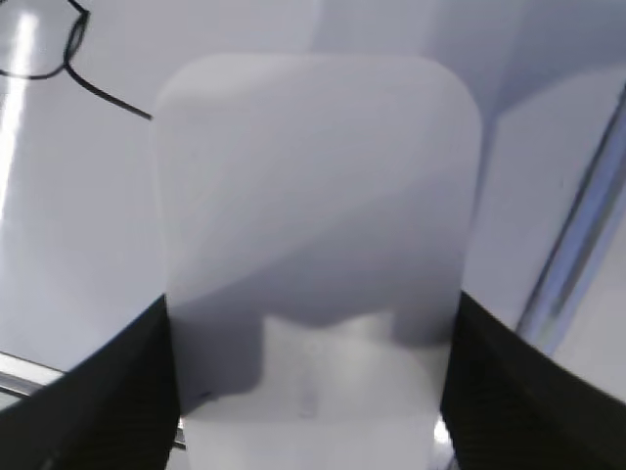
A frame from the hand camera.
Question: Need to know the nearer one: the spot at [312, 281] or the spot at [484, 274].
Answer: the spot at [312, 281]

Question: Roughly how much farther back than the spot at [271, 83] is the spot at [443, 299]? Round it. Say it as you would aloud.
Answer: two centimetres

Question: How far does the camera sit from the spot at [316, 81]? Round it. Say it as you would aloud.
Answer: nine centimetres

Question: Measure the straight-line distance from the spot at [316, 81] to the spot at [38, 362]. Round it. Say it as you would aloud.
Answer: twenty-two centimetres

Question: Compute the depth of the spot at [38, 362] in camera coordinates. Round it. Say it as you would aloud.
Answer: twenty-three centimetres

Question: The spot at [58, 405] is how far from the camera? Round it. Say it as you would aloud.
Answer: seven centimetres

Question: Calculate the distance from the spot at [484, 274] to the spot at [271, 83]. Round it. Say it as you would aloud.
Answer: fifteen centimetres

